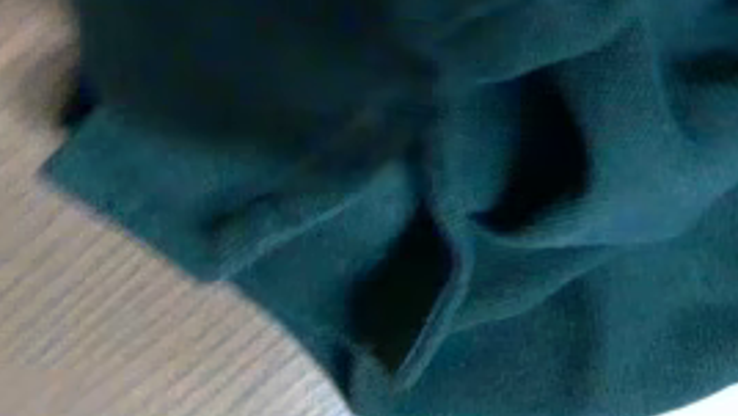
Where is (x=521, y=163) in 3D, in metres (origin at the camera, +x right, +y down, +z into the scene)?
(0.027, -0.008, 0.157)

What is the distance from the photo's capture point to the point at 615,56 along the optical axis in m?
0.138

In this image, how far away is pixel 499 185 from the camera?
0.159 m

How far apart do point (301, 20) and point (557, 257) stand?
0.244 ft

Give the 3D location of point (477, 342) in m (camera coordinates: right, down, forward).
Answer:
(0.024, 0.029, 0.193)

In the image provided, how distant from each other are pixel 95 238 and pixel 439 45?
104 mm

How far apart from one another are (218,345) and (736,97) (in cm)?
12.2

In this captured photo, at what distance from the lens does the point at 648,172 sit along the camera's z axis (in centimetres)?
14.6

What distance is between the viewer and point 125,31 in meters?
0.141

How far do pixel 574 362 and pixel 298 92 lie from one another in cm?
9.7

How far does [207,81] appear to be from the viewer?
137 millimetres

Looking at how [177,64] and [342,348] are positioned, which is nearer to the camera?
[177,64]

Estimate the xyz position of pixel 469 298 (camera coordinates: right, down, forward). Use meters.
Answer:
(0.020, 0.018, 0.178)

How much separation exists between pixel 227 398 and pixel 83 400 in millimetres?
32

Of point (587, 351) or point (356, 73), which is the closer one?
point (356, 73)

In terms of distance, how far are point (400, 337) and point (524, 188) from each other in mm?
40

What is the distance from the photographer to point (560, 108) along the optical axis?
0.480ft

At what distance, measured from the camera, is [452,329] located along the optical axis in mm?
185

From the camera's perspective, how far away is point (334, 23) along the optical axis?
128mm

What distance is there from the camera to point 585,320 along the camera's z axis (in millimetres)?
191
